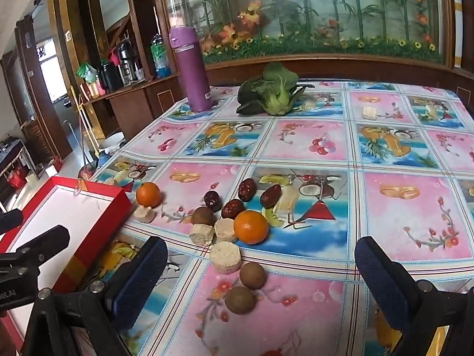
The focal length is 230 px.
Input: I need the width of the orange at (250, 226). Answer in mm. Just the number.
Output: 32
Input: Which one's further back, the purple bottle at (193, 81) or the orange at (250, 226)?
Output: purple bottle
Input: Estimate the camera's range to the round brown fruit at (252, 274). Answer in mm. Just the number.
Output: 167
